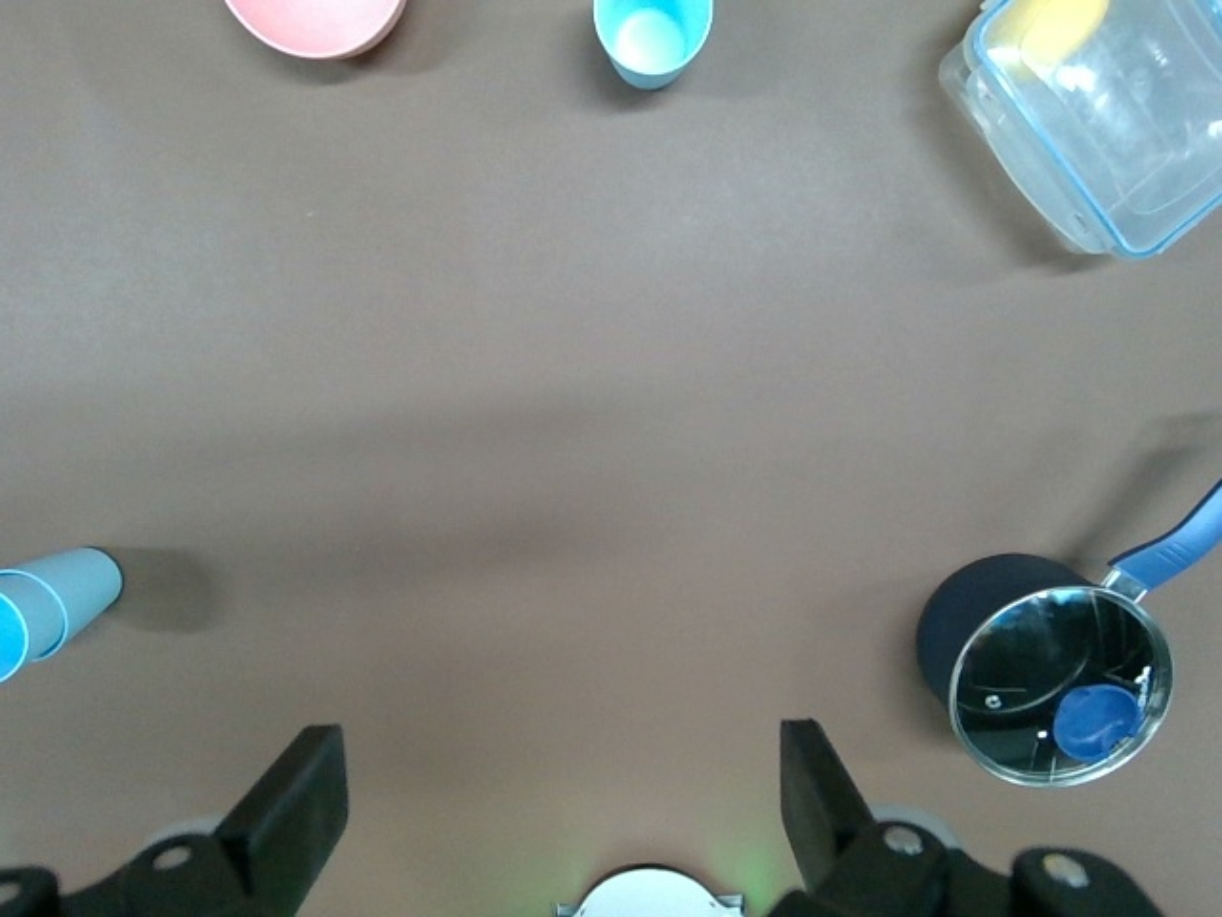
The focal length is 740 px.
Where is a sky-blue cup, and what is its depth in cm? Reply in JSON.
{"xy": [652, 39], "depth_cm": 53.0}
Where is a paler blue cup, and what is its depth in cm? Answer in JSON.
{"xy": [58, 593], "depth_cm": 56.0}
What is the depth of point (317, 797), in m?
0.14
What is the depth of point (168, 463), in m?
0.63
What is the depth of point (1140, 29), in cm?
49.7
